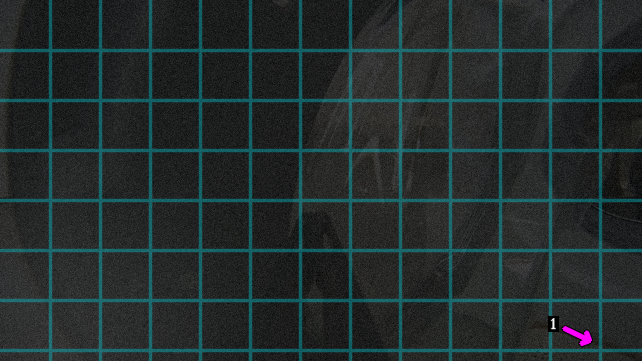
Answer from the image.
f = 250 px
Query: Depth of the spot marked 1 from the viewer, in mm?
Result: 366
